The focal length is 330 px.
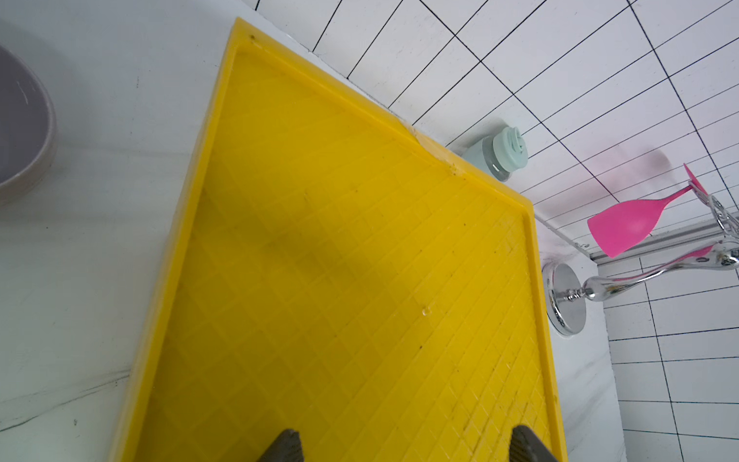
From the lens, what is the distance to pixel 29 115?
239 millimetres

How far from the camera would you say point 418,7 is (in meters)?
0.416

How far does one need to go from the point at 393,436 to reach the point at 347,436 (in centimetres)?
2.0

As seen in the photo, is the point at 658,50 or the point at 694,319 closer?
the point at 658,50

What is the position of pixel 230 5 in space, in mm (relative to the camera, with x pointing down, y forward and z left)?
(-244, 416, 159)

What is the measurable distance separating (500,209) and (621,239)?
526 mm

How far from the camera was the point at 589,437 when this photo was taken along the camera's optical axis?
0.587 m

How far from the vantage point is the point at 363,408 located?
0.115 meters

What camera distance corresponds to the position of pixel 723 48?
39.4 cm

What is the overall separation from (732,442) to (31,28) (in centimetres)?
113.2

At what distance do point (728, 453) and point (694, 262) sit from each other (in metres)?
0.390

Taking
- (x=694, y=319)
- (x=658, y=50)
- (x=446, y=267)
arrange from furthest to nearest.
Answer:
(x=694, y=319)
(x=658, y=50)
(x=446, y=267)

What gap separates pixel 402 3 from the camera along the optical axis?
41.7 cm

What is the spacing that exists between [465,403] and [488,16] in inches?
17.10

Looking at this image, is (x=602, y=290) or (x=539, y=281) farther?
(x=602, y=290)

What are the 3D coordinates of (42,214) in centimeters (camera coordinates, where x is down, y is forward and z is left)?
(-1.0, 26.0, 23.5)

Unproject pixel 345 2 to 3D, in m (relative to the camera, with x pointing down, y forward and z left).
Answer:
(-0.261, 0.426, 0.027)

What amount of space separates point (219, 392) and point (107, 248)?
24.4 centimetres

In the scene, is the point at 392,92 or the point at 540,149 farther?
the point at 540,149

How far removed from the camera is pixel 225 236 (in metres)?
0.108

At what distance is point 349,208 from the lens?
0.140m

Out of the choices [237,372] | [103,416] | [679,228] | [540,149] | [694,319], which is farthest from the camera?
[679,228]

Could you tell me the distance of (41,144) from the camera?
0.227 meters
